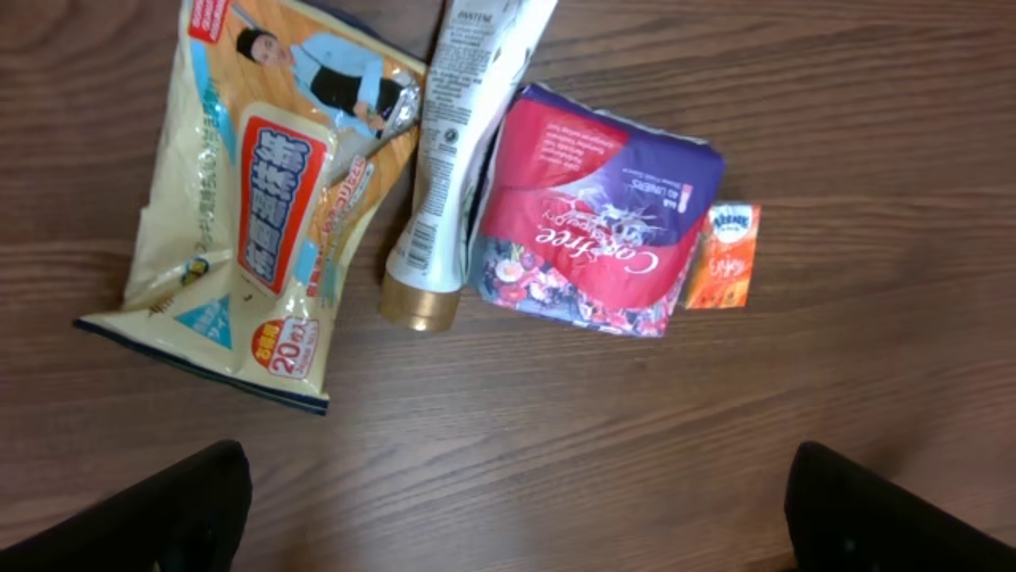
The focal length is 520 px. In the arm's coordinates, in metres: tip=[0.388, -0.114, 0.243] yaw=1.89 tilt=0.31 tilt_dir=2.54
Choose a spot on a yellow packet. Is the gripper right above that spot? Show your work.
Yellow packet: pixel (291, 132)
Going straight down, the gripper lands at: (418, 253)
Offset right in the picture: about -0.060 m
Offset up in the picture: about 0.062 m
Picture right, in the arm's axes = (cos(yaw), sin(yaw)) = (cos(1.89), sin(1.89)) = (-0.314, 0.949)
Picture up, in the arm's axes = (-sin(yaw), cos(yaw)) = (-0.949, -0.314)
Move = offset right * picture right + offset up * picture up = -0.060 * (-0.314, 0.949) + 0.062 * (-0.949, -0.314) = (-0.040, -0.076) m
Target = tip + move = (0.388, -0.114) + (-0.040, -0.076) = (0.348, -0.190) m
Length of the move = sqrt((-0.040)^2 + (-0.076)^2) = 0.086 m
Lined up (within 0.02 m)? 0.086 >= 0.02, so no
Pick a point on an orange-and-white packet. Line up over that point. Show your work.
Orange-and-white packet: pixel (721, 275)
Going straight down, the gripper lands at: (418, 253)
Offset right in the picture: about 0.204 m
Offset up in the picture: about -0.027 m
Picture right, in the arm's axes = (cos(yaw), sin(yaw)) = (cos(1.89), sin(1.89)) = (-0.314, 0.949)
Picture up, in the arm's axes = (-sin(yaw), cos(yaw)) = (-0.949, -0.314)
Move = offset right * picture right + offset up * picture up = 0.204 * (-0.314, 0.949) + (-0.027) * (-0.949, -0.314) = (-0.038, 0.202) m
Target = tip + move = (0.388, -0.114) + (-0.038, 0.202) = (0.350, 0.088) m
Length of the move = sqrt((-0.038)^2 + 0.202^2) = 0.206 m
Already lined up (within 0.02 m)? 0.206 >= 0.02, so no
